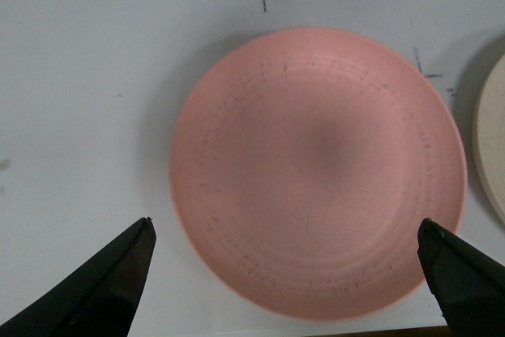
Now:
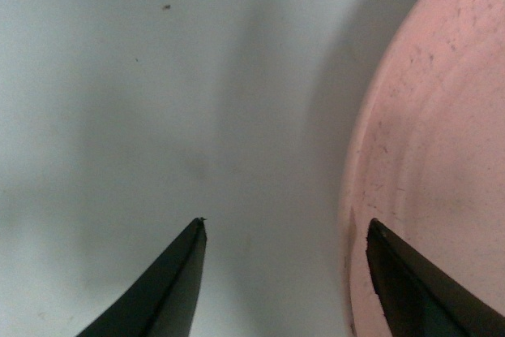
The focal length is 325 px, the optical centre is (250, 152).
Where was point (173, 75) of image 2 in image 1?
[123, 124]
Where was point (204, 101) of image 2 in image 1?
[135, 133]
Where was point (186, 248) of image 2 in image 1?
on the gripper
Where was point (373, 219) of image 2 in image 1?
on the gripper
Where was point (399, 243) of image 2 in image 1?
on the gripper
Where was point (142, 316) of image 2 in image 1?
on the gripper
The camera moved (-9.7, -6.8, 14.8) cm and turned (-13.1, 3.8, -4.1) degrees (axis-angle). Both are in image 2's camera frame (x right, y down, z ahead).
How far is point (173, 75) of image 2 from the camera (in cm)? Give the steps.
In image 1: (123, 124)
Lens distortion: small
Without the rotation = (123, 124) rotated by (13.1, -3.8, 4.1) degrees = (95, 33)
Parallax in x = 95 − 173 = -78 px
Pixels from centre = 95 − 250 = -155 px
Depth = (focal length × move right − pixels from centre × move ahead) ÷ parallax = (325 × (-9.7) − (-155) × 14.8) ÷ (-78) = (-3152.5 − (-2294)) ÷ (-78) = -858.5 ÷ (-78) = 11.0 cm
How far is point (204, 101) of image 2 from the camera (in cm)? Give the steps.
In image 1: (135, 133)
Lens distortion: small
Without the rotation = (135, 133) rotated by (13.1, -3.8, 4.1) degrees = (109, 45)
Parallax in x = 109 − 204 = -95 px
Pixels from centre = 109 − 250 = -141 px
Depth = (focal length × move right − pixels from centre × move ahead) ÷ parallax = (325 × (-9.7) − (-141) × 14.8) ÷ (-95) = (-3152.5 − (-2086.8)) ÷ (-95) = -1065.7 ÷ (-95) = 11.2 cm
